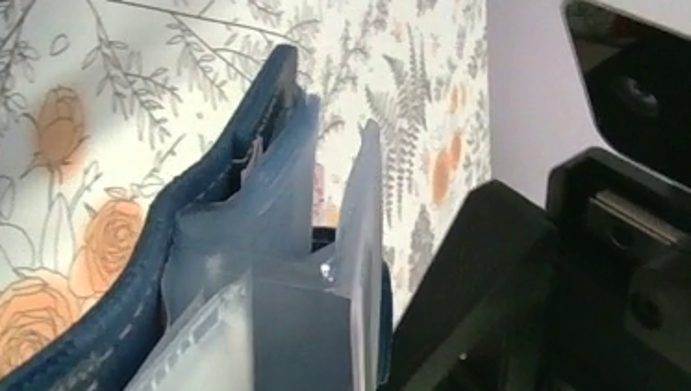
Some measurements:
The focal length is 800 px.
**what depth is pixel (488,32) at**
27.4 inches.

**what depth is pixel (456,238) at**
6.8 inches.

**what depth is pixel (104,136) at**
8.6 inches.

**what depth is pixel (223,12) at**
10.6 inches.

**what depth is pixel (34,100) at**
7.6 inches.

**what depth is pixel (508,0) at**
26.7 inches.

